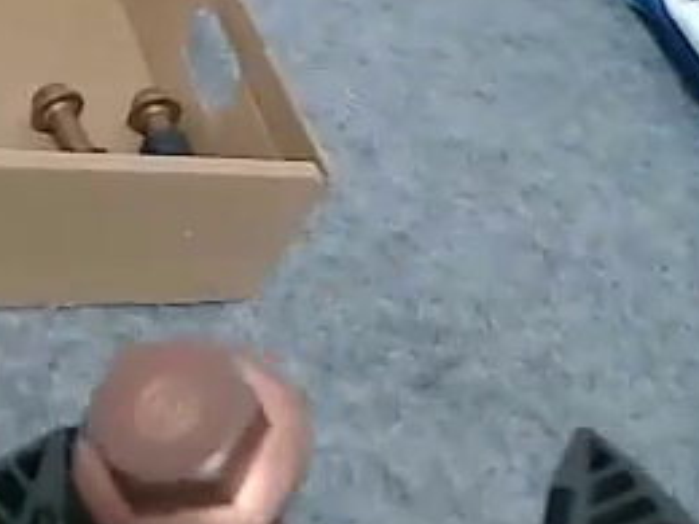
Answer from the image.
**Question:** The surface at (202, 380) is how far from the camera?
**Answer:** 117 millimetres

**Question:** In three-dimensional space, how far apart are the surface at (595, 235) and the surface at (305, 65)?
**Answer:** 148 millimetres

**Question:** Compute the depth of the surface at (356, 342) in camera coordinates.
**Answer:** 443 millimetres

